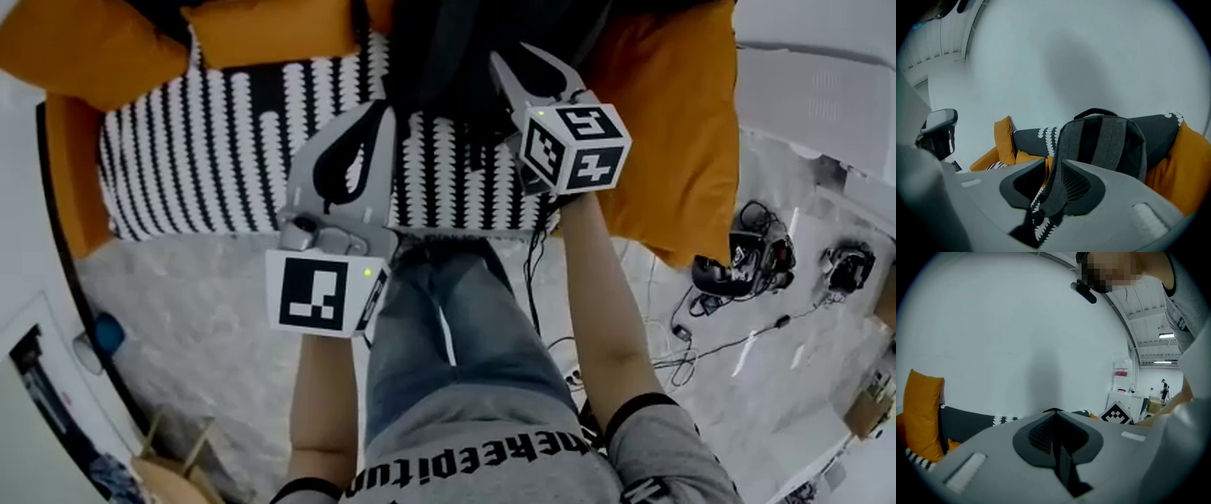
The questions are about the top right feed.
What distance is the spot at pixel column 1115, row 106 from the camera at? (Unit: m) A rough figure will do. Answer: approx. 0.24 meters
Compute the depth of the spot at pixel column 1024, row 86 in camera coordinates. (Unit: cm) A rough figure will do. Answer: approx. 40 centimeters
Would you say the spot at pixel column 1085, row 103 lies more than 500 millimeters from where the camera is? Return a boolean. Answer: false
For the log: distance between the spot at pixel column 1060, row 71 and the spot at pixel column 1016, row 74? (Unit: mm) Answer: approx. 308 millimeters
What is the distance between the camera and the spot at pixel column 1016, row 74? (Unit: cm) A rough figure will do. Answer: approx. 39 centimeters
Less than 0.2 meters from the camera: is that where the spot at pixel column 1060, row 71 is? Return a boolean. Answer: false
